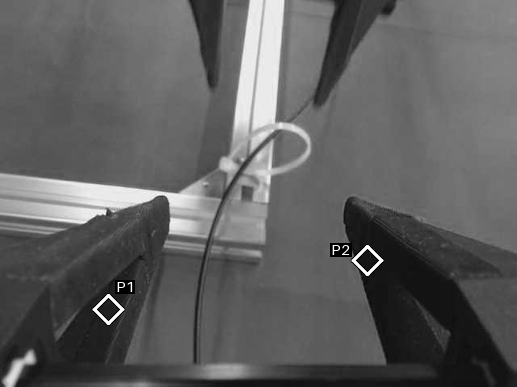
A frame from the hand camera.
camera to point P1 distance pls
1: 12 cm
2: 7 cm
1
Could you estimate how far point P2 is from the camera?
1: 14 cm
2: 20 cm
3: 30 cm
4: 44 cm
1
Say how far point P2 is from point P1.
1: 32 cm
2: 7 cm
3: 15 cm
2
